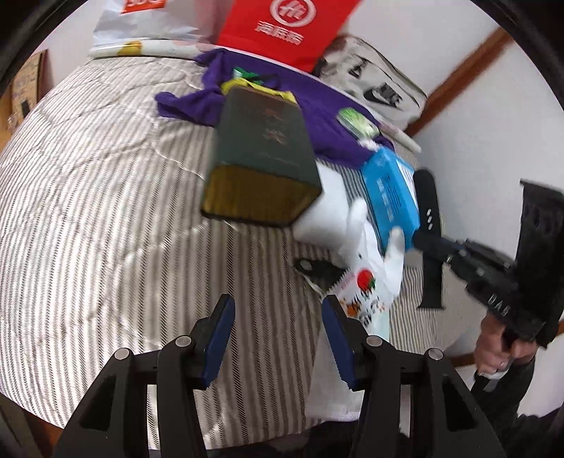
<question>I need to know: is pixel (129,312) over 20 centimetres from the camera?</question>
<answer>No</answer>
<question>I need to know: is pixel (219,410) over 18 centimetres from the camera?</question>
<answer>No</answer>
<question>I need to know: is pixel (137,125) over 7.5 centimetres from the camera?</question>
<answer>Yes</answer>
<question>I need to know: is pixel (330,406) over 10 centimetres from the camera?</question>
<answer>Yes</answer>
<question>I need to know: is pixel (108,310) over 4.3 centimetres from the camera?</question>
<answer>Yes</answer>
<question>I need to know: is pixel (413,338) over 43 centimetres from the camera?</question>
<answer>No</answer>
